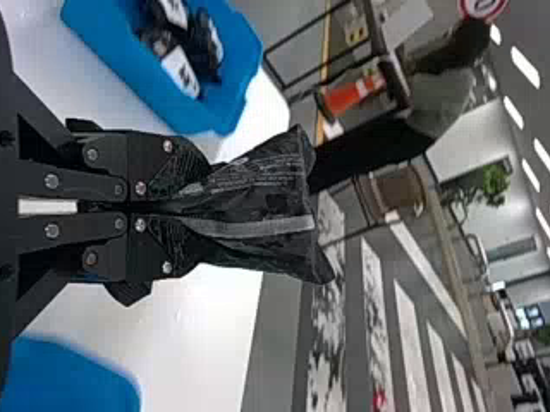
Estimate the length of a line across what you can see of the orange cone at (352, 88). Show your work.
Actual span ~ 51.6 cm
Edges: (320, 111), (371, 75)
Span in pixels = sqrt((371 - 320)**2 + (111 - 75)**2) = 62 px
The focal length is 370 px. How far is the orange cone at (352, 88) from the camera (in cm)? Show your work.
Depth = focal length * actual span / span in pixels = 370 * 51.6 / 62 = 307.9 cm
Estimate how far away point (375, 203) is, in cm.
261.3
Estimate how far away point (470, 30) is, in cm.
169.5
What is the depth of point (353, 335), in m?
2.536
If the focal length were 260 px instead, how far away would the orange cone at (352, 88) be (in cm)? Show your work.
Depth = focal length * actual span / span in pixels = 260 * 51.6 / 62 = 216.4 cm
